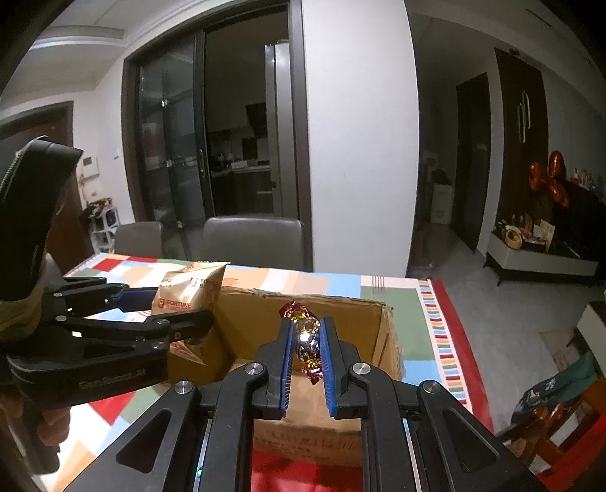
Prompt: Checking: how far is the foil-wrapped candy at (306, 340) from my camera right now?
Response: 4.7 inches

Prompt: At what distance from the camera does the point at (233, 393) appear?
Response: 2.4 inches

Prompt: What is the depth value of the point at (251, 179)?
Response: 129.7 inches

Prompt: How far would I have to move to get from the point at (233, 393) to the foil-wrapped candy at (306, 340) in a straight line?
Response: 2.5 inches

Prompt: What is the distance between the camera and the point at (500, 251)?
Response: 61.3 inches

Prompt: Range to the point at (156, 249)?
Response: 29.5 inches

